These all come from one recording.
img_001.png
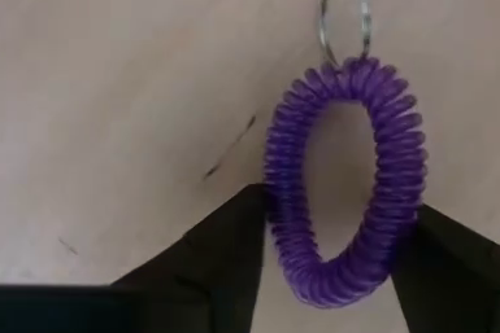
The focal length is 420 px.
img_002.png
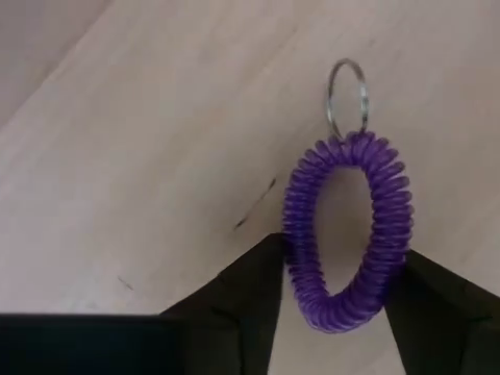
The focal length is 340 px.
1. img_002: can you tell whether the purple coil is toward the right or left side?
right
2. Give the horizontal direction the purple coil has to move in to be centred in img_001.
left
